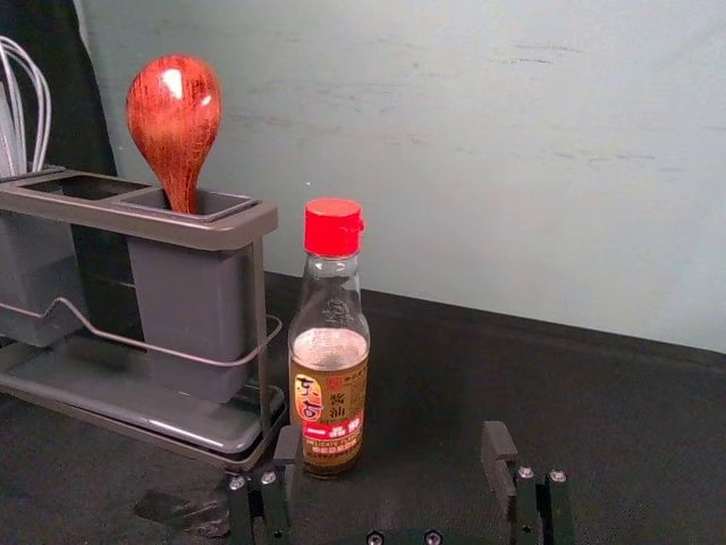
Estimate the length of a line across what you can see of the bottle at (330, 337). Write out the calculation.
Actual size ~ 4.5 cm
Opposite edges: (288, 337), (369, 337)
Apparent size = 369 - 288 = 81 px
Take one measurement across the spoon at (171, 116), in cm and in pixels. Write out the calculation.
Actual size ~ 6.9 cm
Opposite edges: (156, 174), (187, 56)
Apparent size = sqrt((187 - 156)**2 + (174 - 56)**2) = 122 px
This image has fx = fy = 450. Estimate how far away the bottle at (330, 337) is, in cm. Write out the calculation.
Distance from the camera = focal length * actual size / apparent size = 450 * 4.5 / 81 = 25.0 cm
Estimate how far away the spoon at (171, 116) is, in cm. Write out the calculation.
Distance from the camera = focal length * actual size / apparent size = 450 * 6.9 / 122 = 25.5 cm
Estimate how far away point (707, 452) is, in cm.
33.4
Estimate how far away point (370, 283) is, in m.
0.864
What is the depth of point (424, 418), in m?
0.347
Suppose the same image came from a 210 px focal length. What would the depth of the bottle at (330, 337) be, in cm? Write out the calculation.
Distance from the camera = focal length * actual size / apparent size = 210 * 4.5 / 81 = 11.7 cm
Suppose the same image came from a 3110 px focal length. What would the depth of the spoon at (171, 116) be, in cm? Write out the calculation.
Distance from the camera = focal length * actual size / apparent size = 3110 * 6.9 / 122 = 175.9 cm
